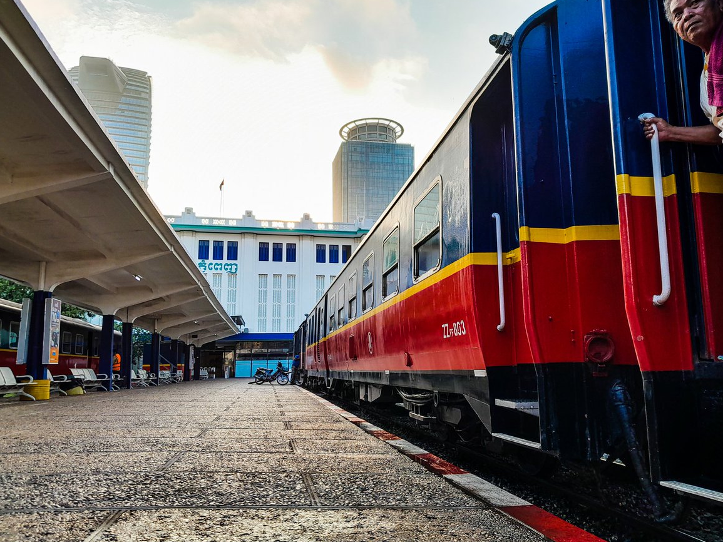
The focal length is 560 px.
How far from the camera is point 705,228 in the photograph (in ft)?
8.03

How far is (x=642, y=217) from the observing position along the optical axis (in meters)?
2.57

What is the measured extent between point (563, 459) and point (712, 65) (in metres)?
2.06

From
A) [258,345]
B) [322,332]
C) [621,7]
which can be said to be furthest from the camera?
[258,345]

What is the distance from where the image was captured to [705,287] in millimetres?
2424

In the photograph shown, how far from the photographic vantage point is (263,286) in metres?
47.4

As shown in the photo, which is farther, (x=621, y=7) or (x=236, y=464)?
(x=236, y=464)

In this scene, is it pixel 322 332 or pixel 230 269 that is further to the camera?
pixel 230 269

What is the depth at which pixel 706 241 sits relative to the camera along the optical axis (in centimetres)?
244

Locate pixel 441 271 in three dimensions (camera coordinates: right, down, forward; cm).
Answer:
(68, 0, 476)

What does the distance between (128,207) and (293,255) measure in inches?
1461

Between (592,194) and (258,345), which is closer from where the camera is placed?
(592,194)

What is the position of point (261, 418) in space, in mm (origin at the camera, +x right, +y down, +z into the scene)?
(-1354, 1993, 7541)

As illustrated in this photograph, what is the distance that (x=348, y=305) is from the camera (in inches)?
423

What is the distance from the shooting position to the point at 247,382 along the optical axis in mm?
30505

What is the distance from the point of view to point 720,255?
2.43 m

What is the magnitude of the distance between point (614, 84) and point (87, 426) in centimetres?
611

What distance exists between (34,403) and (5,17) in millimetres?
8087

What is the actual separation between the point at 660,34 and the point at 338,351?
31.6 feet

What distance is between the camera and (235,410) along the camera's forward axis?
894 cm

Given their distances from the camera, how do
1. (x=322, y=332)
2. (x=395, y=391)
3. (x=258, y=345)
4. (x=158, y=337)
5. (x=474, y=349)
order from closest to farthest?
1. (x=474, y=349)
2. (x=395, y=391)
3. (x=322, y=332)
4. (x=158, y=337)
5. (x=258, y=345)

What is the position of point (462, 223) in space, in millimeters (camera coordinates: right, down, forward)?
(783, -365, 4302)

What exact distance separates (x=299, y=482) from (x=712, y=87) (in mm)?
2923
